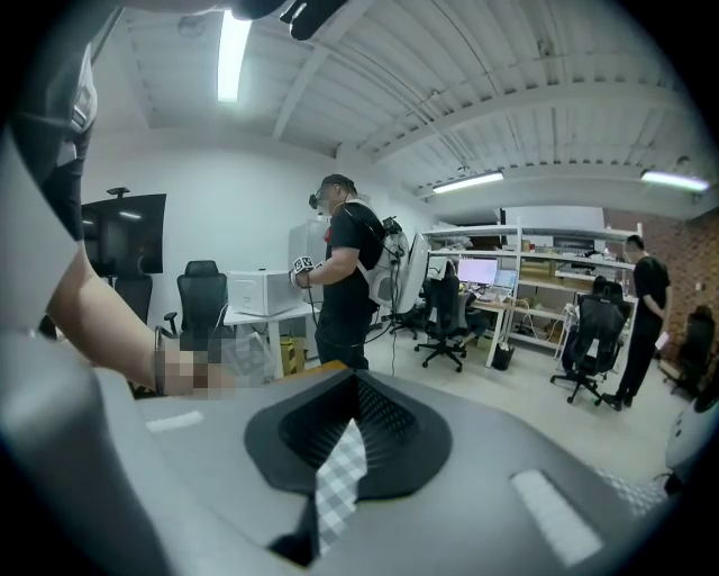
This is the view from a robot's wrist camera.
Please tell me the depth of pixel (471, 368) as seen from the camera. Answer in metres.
1.66 m, roughly.
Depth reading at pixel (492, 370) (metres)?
1.56 m, roughly.
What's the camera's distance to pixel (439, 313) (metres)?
Looks like 1.72 m.
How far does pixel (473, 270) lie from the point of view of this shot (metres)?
Its depth is about 2.47 m.
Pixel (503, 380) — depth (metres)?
Around 1.35 m.
